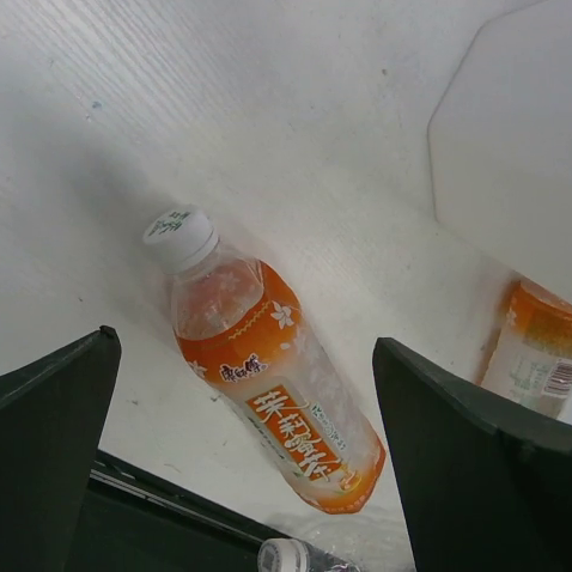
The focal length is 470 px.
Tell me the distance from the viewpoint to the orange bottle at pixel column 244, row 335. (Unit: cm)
20.9 cm.
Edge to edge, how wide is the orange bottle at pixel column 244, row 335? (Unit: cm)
5.2 cm.
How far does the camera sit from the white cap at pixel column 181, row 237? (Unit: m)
0.204 m.
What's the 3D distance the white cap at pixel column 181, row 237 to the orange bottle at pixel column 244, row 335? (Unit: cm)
5.1 cm.
